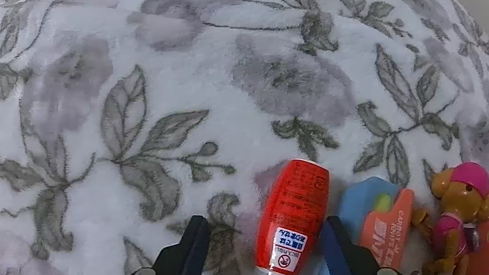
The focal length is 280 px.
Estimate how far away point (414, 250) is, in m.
0.144
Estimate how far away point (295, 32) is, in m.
0.162
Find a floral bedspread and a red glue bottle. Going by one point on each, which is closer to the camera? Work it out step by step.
Floral bedspread: pixel (170, 27), depth: about 14.0 cm
Red glue bottle: pixel (295, 211), depth: about 11.5 cm
Comparison: 11.5 < 14.0
Closer to the camera: red glue bottle
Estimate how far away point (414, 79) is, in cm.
17.4
